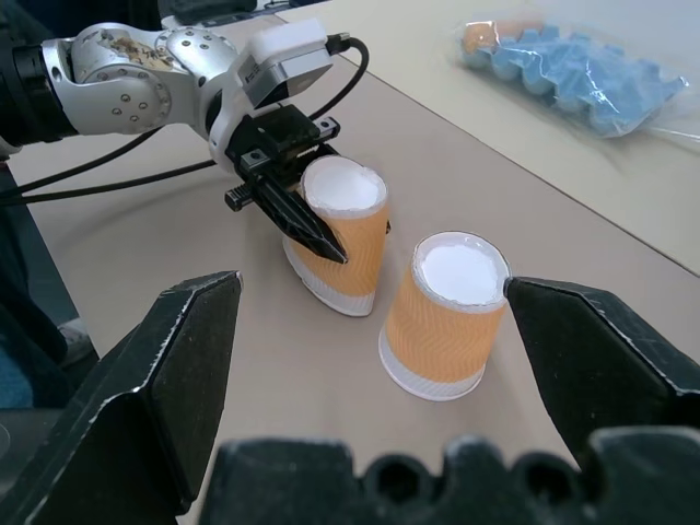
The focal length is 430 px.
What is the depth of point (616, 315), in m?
0.070
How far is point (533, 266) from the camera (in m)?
0.328
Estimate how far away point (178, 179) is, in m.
0.373
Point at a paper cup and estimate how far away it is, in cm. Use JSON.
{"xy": [439, 333], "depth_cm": 22.9}
